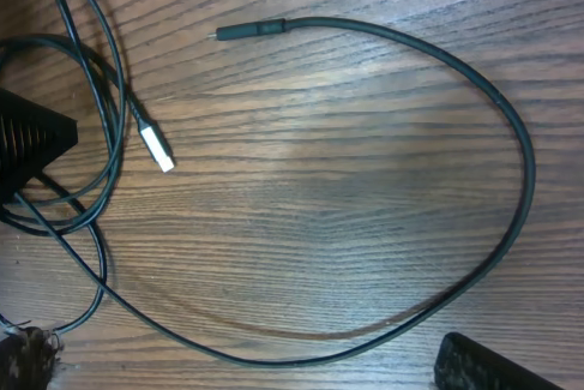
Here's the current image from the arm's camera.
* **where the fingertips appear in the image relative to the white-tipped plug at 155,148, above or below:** Below
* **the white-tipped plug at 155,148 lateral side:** Left
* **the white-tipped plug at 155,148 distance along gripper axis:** 158 millimetres
